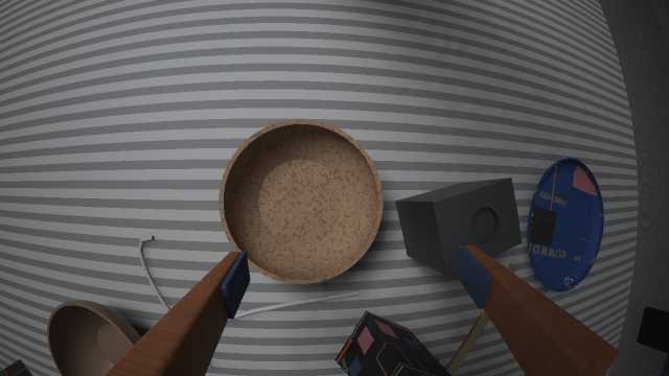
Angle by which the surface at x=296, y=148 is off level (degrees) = 41
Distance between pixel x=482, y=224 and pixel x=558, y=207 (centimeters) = 16.5
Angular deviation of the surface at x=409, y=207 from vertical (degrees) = 0
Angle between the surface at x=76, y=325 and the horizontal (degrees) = 43
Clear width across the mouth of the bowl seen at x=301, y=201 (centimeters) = 10.1
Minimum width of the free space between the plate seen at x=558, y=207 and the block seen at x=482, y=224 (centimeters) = 6.1
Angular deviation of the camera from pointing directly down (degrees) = 8
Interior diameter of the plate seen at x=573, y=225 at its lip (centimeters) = 14.3
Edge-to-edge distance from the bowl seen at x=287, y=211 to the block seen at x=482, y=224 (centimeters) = 2.1
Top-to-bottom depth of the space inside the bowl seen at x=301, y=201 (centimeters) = 3.0
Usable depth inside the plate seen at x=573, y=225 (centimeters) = 1.2
